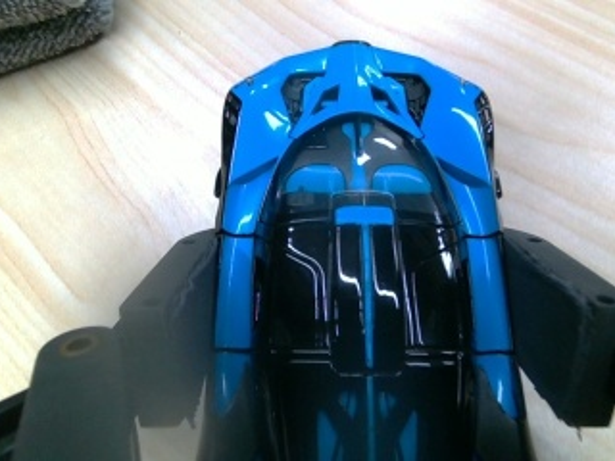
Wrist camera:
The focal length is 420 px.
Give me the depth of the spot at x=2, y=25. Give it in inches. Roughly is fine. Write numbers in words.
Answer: Six inches.
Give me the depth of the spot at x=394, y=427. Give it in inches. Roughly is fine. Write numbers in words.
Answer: Three inches.
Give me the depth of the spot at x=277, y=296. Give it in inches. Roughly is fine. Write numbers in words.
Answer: Three inches.
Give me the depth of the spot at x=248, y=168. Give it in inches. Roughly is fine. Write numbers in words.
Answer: Three inches.
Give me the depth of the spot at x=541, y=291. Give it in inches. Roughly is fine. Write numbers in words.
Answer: Three inches.
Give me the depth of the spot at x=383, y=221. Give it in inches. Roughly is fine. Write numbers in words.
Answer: Three inches.
